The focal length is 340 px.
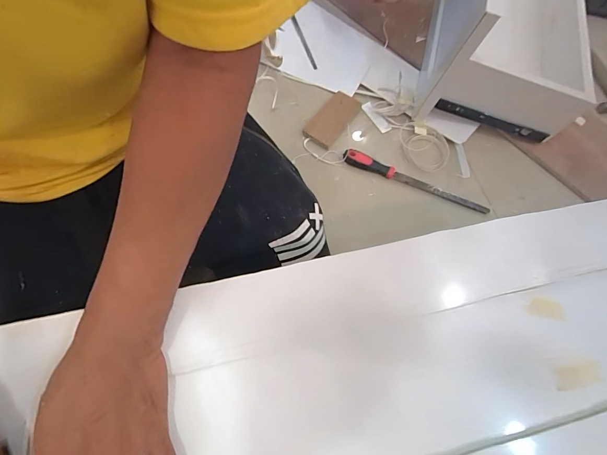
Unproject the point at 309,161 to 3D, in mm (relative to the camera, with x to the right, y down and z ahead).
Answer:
(13, -138, 710)

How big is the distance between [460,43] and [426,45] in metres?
0.274

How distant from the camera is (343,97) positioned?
0.752 metres

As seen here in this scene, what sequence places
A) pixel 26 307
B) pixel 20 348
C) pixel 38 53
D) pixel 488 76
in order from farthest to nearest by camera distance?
pixel 488 76 > pixel 26 307 > pixel 20 348 > pixel 38 53

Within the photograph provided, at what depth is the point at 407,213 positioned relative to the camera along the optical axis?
652mm

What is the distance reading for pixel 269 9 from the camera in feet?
0.704

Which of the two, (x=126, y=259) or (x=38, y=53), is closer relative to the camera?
(x=38, y=53)

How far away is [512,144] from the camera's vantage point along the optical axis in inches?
28.77

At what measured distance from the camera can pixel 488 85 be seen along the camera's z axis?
0.644 metres

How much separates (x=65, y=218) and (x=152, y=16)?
27.0cm

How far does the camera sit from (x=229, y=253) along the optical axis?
43.3 centimetres

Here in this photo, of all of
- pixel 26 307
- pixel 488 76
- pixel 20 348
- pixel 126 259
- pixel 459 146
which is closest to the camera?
pixel 126 259

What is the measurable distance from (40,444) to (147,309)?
0.336 ft

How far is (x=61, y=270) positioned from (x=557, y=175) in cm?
86.6

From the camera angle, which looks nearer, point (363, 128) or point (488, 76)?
point (488, 76)

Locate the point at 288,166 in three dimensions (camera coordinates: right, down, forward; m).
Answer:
(-0.020, -0.084, 0.465)

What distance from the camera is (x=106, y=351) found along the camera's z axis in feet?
0.814

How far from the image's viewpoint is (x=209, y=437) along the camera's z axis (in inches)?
11.06

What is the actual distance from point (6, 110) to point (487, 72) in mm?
691

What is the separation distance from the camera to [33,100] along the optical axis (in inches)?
8.96

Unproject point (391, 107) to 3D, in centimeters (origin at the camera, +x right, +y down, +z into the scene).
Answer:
(19.5, -26.6, 74.9)

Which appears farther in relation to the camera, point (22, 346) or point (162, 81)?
point (22, 346)

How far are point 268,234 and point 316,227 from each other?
0.236ft
